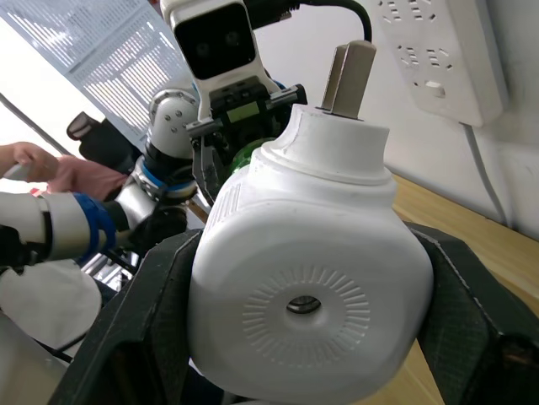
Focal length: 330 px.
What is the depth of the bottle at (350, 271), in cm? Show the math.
Physical size ≈ 5.4 cm
Edges: (205, 231), (429, 294)
Size in the image = √((429 − 205)² + (294 − 231)²) = 233 px
Distance from the camera = focal length × physical size ÷ size in the image = 330 × 5.4 ÷ 233 = 7.6 cm
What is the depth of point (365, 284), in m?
0.073
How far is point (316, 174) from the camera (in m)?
0.074
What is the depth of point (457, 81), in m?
0.253
